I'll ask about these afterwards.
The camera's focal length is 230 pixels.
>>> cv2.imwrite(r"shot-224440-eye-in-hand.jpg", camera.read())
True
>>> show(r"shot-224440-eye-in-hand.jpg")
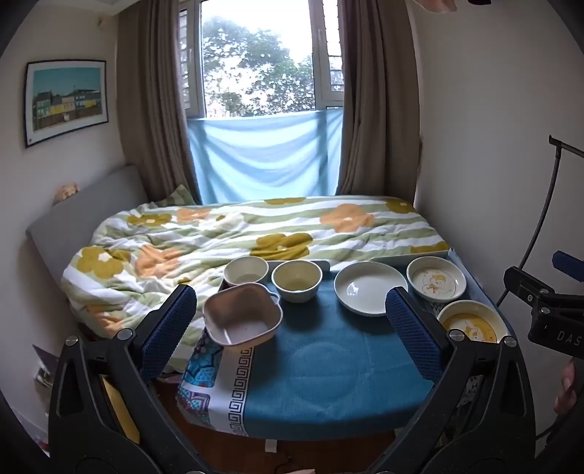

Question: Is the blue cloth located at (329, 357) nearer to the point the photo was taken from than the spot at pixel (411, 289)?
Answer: yes

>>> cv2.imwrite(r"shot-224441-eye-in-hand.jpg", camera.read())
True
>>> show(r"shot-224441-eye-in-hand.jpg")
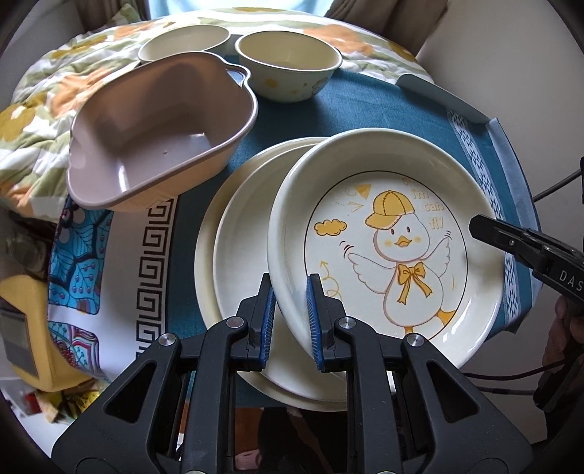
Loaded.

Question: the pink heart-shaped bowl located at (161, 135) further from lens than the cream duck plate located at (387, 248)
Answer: yes

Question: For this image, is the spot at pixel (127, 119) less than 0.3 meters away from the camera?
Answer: yes

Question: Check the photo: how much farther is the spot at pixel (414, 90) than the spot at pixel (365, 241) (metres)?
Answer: 0.178 meters

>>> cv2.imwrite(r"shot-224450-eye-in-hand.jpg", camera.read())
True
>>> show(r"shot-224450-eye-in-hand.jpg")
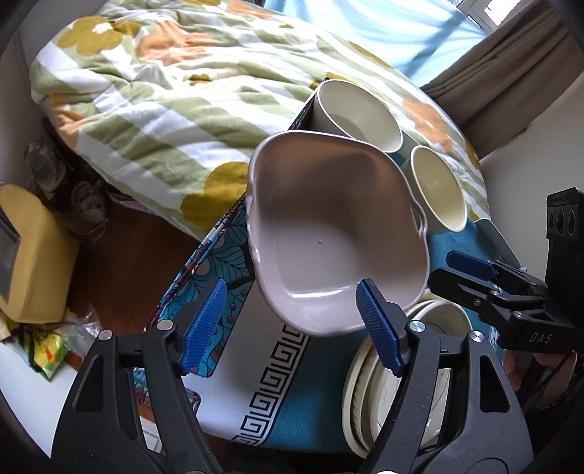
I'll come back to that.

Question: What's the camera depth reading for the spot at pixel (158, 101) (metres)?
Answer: 0.420 meters

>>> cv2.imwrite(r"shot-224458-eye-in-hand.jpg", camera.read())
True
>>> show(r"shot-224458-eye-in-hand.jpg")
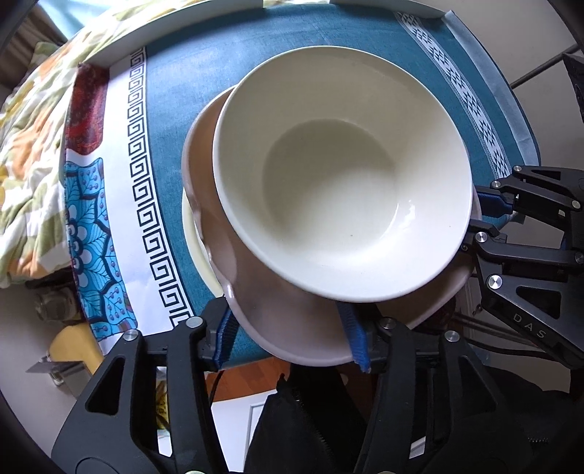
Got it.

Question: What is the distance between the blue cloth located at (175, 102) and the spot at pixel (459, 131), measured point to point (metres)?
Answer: 0.349 meters

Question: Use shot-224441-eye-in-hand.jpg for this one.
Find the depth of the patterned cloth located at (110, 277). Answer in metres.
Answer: 0.140 meters

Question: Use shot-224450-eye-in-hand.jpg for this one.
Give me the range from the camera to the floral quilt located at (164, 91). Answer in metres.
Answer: 0.451 meters

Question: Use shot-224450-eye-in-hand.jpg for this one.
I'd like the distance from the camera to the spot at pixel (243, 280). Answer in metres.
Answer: 0.187 meters

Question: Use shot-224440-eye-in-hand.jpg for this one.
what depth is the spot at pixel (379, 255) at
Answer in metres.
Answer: 0.993 meters

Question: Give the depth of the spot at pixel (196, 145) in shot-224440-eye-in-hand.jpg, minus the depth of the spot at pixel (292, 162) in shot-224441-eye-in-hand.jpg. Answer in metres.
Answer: 1.449 meters

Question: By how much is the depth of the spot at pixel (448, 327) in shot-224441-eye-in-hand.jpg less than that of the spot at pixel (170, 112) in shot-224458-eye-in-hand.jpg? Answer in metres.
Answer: 0.078 meters

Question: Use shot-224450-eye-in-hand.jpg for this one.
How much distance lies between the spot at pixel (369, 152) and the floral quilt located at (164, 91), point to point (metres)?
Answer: 0.563 meters

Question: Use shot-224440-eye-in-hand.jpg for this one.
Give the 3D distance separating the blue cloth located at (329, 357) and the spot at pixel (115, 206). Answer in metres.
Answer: 1.618 meters

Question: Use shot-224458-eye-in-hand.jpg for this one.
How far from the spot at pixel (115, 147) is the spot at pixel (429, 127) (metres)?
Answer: 0.287 meters

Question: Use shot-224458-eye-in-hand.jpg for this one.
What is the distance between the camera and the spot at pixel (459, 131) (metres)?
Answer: 0.217 meters

